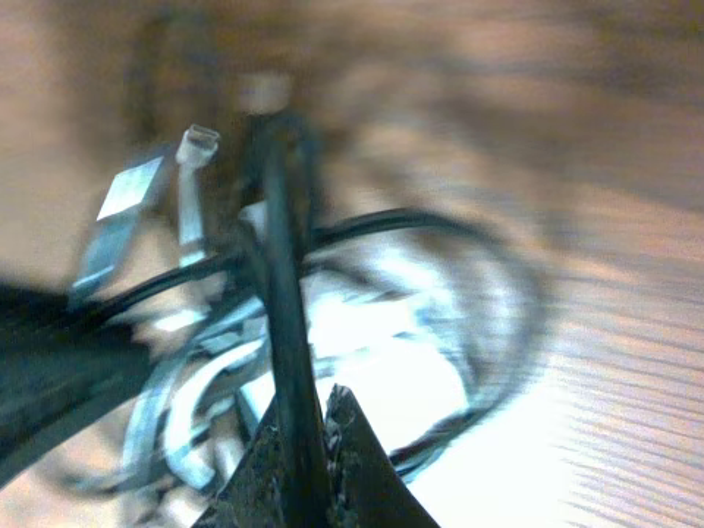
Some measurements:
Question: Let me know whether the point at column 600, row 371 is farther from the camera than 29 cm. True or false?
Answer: False

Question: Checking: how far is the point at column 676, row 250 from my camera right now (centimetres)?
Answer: About 13.9 cm

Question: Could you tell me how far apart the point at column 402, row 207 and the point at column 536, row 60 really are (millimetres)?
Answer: About 56 mm

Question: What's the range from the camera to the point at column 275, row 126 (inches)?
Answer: About 6.5 in

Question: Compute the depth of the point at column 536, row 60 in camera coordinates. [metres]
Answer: About 0.139 m

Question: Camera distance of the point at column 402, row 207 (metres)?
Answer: About 0.159 m

